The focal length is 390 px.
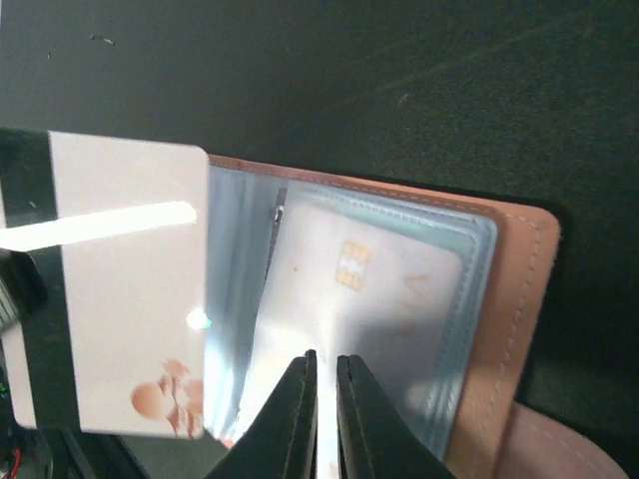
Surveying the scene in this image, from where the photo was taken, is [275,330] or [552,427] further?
[275,330]

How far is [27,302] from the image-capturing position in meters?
0.096

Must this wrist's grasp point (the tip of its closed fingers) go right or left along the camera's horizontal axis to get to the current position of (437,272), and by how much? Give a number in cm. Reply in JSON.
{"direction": "right", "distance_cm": 2.4}

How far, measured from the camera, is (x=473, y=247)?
0.083m

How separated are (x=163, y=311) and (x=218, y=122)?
8.7 cm

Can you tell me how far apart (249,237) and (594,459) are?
0.104 metres

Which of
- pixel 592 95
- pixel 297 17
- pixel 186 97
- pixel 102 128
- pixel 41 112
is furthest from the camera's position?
pixel 41 112

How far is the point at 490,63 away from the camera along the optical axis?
88 millimetres

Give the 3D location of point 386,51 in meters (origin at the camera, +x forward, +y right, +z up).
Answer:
(0.106, 0.020, 0.052)

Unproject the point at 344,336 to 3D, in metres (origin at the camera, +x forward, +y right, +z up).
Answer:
(0.102, 0.008, -0.025)

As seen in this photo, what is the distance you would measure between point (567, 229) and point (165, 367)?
10.2 cm

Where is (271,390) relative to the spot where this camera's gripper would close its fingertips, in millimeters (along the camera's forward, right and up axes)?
(24, -16, -13)

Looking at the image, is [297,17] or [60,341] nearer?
[60,341]

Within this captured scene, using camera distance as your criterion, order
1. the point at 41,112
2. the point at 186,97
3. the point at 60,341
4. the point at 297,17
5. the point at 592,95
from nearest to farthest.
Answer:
1. the point at 592,95
2. the point at 60,341
3. the point at 297,17
4. the point at 186,97
5. the point at 41,112

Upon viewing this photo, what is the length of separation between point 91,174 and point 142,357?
0.162 feet

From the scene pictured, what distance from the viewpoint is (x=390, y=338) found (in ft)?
0.305

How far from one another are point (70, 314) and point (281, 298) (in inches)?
2.21

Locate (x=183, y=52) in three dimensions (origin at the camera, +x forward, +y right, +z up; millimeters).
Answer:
(177, -60, 86)

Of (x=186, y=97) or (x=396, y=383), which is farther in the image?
(x=186, y=97)

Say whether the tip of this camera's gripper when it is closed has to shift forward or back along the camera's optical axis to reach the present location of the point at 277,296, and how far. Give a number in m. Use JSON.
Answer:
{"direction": "forward", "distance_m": 0.025}

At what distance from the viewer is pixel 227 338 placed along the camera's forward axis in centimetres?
13.8

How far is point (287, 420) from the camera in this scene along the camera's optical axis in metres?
0.063

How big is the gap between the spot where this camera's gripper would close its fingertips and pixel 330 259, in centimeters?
3.0

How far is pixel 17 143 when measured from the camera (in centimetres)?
8.7

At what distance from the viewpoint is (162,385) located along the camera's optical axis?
0.107 meters

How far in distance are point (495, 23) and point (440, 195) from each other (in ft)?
0.132

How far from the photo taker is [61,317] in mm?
100
